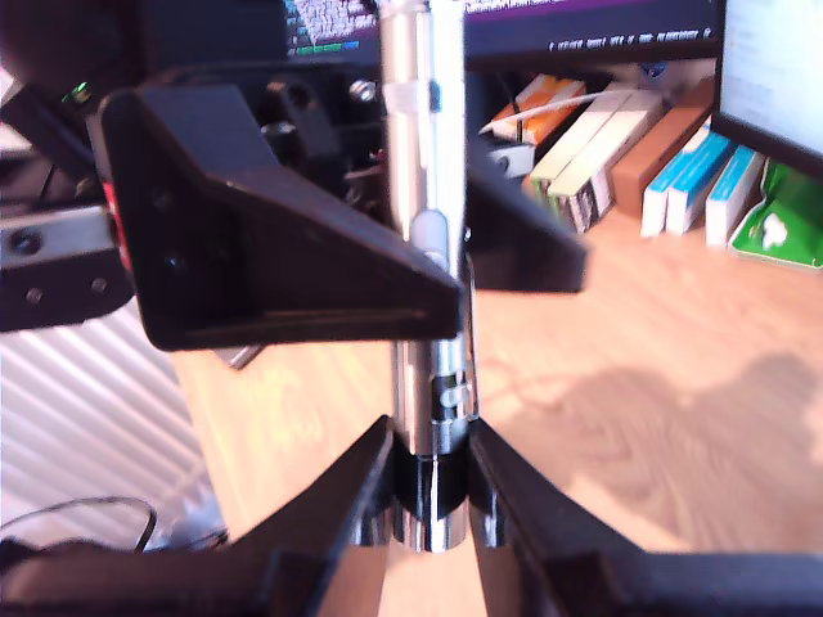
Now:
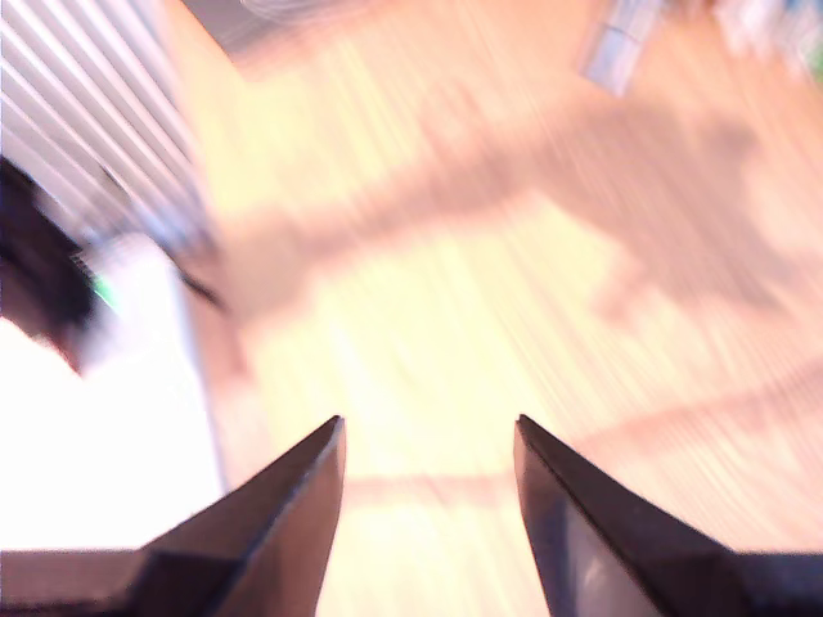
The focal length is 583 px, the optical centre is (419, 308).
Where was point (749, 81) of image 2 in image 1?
[694, 278]
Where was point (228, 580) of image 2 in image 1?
on the gripper
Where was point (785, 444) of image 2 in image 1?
out of view
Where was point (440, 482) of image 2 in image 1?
out of view
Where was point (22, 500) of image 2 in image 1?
out of view
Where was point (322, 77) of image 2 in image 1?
[317, 364]
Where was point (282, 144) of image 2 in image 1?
[289, 435]
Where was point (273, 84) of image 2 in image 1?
[275, 380]
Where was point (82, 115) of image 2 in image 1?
[121, 432]
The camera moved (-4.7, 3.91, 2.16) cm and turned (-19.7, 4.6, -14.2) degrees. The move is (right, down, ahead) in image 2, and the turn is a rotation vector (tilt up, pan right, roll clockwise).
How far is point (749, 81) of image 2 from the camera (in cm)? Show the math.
In image 1: (694, 278)
Lens distortion: small
Corrected for the turn = (694, 278) rotated by (19.7, -4.6, 14.2) degrees = (677, 139)
Shift in x = 677 − 749 = -72 px
Pixels from centre = 677 − 419 = 258 px
Depth = (focal length × move right − pixels from centre × move ahead) / shift = (583 × (-4.7) − 258 × 2.16) / (-72) = (-2740.1 − 557.28) / (-72) = -3297.38 / (-72) = 45.8 cm
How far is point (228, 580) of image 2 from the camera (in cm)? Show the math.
In image 1: it moves with the camera, so can't triangulate
Estimated depth ≈ 7.2 cm
